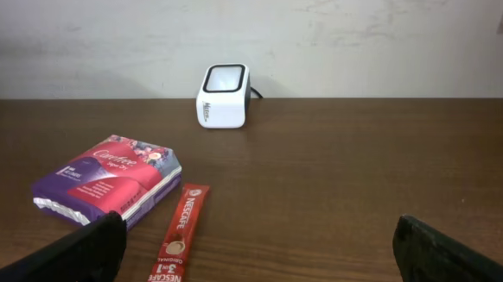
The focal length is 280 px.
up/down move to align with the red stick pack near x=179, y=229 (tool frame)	Down: 16.1 cm.
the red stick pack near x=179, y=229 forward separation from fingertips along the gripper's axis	16.0 cm.
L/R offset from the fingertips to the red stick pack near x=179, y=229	Left: 8.8 cm.
